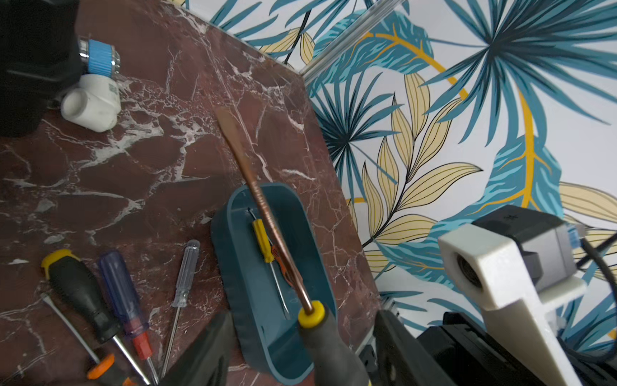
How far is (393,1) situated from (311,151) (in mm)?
457

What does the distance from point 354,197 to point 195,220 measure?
1.780 ft

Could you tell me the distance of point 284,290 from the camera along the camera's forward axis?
0.41 metres

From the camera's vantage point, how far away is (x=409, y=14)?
2.150 feet

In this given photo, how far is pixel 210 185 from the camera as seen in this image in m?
0.38

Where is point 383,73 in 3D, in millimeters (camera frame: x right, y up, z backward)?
(219, 330, -705)

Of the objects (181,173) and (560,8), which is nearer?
(181,173)

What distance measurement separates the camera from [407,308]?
0.72 metres

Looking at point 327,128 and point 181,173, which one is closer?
point 181,173

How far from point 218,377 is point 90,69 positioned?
0.35 metres

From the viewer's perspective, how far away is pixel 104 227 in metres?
0.25

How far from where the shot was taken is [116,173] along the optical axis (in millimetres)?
277

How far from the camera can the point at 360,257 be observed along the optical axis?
26.57 inches

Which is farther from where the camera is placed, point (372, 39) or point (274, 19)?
point (372, 39)

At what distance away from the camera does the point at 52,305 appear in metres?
0.20

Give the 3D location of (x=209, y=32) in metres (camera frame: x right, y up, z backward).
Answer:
(-0.213, 0.323, -0.500)

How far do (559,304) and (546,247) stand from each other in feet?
0.09

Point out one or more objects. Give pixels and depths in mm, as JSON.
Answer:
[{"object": "blue ribbed fitting", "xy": [102, 57], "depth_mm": 272}, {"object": "white pipe elbow", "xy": [92, 105], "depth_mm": 242}]
